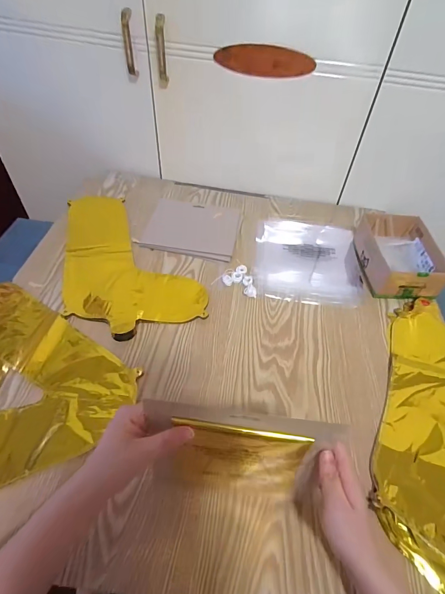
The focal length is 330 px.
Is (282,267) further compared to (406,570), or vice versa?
(282,267)

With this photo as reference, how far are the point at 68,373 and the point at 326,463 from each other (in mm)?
378

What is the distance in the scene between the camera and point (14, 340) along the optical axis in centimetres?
52.3

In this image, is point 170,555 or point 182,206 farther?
point 182,206

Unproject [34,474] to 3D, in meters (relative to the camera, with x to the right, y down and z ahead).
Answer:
(-0.232, 0.220, 0.399)

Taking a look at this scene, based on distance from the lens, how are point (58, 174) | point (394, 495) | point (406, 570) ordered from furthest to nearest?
1. point (58, 174)
2. point (394, 495)
3. point (406, 570)

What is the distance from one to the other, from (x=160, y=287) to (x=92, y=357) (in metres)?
0.181

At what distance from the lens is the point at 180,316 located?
1.881ft

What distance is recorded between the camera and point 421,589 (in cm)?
33.5

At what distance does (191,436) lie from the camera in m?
0.312

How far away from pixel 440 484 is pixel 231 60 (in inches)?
31.83

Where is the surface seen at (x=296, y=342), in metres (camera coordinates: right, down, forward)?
(0.128, 0.080, 0.553)

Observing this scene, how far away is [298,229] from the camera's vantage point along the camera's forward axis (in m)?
0.764

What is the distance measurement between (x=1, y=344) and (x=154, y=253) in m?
0.311

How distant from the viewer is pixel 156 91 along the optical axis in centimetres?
73.7

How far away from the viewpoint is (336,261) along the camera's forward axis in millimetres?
697

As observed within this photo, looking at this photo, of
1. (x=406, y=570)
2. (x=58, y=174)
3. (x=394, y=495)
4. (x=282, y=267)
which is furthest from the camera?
(x=58, y=174)

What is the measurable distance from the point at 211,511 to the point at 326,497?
14.9cm

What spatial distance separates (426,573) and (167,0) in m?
0.995

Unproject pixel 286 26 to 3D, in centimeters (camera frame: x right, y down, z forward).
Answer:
(13.6, -56.2, 71.8)

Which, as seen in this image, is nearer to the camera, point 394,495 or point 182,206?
point 394,495

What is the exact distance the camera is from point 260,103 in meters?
0.731

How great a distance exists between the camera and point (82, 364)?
1.641 ft
